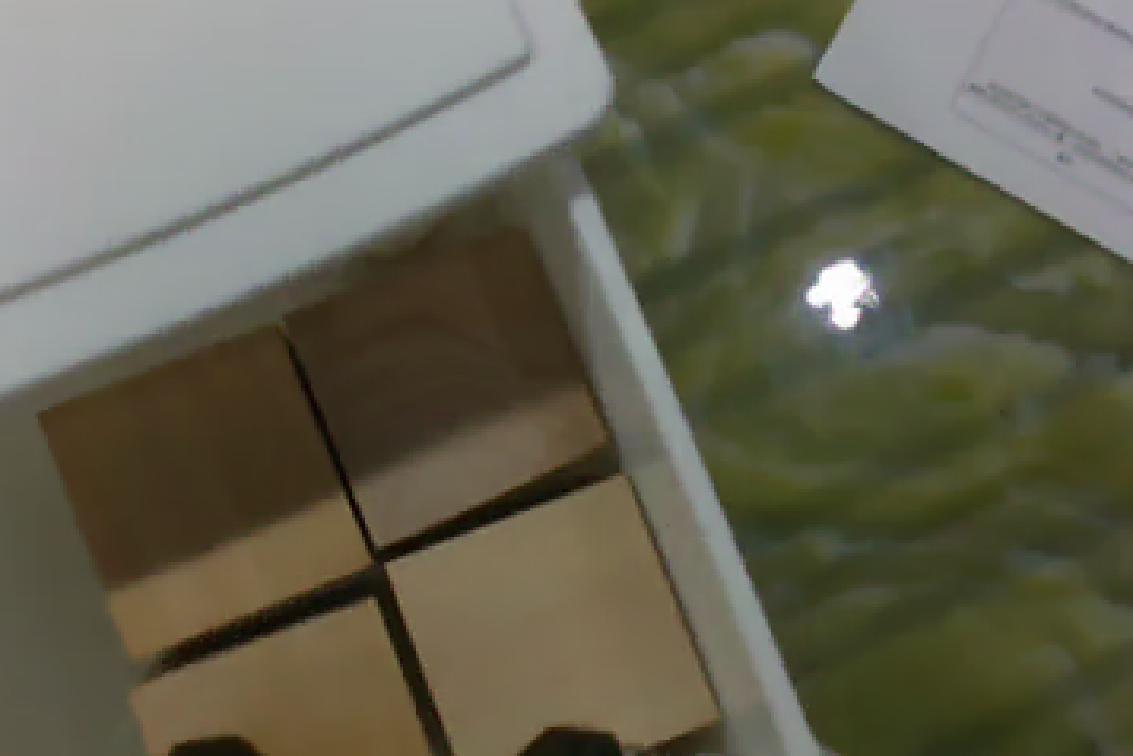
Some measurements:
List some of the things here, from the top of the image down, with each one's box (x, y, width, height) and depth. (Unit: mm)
1. wooden block: [289, 229, 317, 321]; 274 mm
2. wooden block: [41, 330, 330, 328]; 269 mm

